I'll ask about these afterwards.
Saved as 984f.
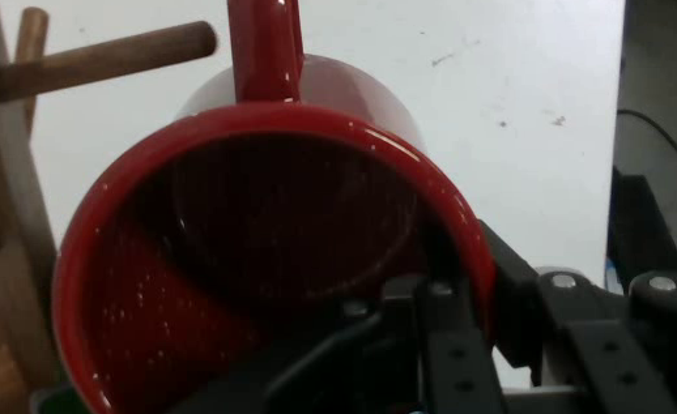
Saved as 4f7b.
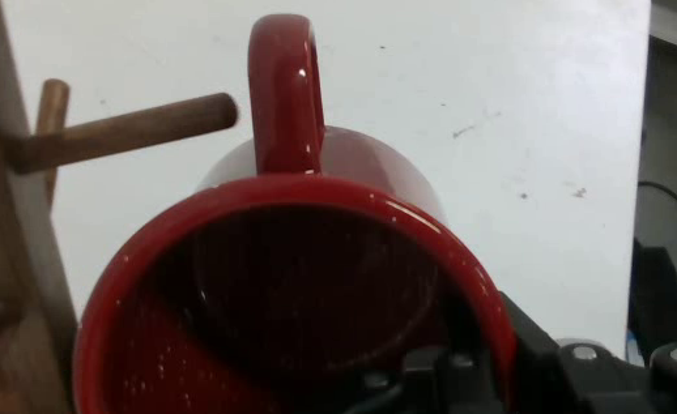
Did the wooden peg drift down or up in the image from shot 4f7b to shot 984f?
up
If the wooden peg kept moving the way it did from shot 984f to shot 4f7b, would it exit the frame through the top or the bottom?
the bottom
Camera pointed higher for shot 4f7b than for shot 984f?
yes
